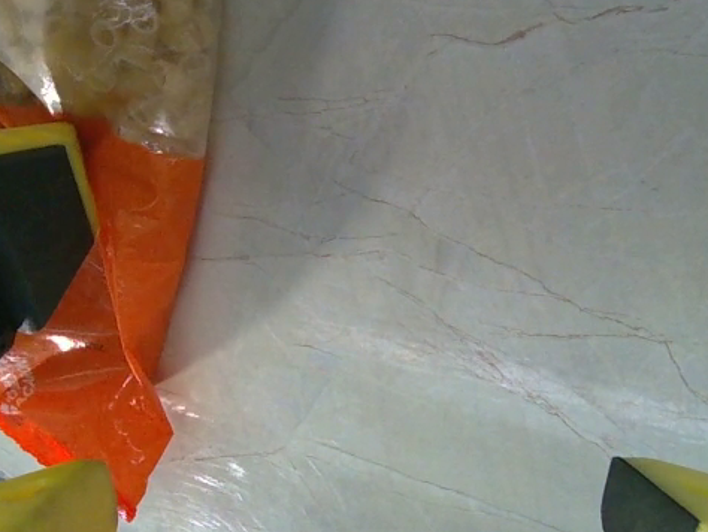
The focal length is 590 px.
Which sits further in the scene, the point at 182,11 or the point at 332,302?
the point at 332,302

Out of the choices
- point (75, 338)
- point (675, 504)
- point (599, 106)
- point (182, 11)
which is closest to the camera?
point (675, 504)

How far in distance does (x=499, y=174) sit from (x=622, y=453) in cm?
8.7

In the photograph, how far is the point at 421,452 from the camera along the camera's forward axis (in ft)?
0.65

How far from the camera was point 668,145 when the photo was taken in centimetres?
14.3

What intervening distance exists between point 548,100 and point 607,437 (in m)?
0.10

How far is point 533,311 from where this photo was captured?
0.17m

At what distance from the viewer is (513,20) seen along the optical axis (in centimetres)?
15.2

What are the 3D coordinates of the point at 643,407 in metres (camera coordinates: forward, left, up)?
(0.162, -0.080, -0.039)

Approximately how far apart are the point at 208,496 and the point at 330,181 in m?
0.15

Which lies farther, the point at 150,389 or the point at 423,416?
the point at 150,389

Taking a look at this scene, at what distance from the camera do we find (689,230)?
0.479 ft

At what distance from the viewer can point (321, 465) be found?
0.22 m

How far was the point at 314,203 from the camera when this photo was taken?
0.19 m

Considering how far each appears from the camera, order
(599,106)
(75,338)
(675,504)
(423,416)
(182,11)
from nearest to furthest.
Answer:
(675,504)
(599,106)
(182,11)
(423,416)
(75,338)

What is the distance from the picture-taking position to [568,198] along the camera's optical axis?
157 mm

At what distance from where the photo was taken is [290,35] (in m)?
0.18

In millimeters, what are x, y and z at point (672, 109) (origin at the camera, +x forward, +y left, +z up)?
(141, -77, 38)

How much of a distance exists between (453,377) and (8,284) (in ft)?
0.44

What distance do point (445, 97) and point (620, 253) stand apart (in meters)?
0.06

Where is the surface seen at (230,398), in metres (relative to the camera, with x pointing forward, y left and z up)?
(0.232, 0.049, -0.052)

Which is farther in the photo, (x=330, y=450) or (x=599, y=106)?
(x=330, y=450)

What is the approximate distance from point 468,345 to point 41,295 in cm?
13.0
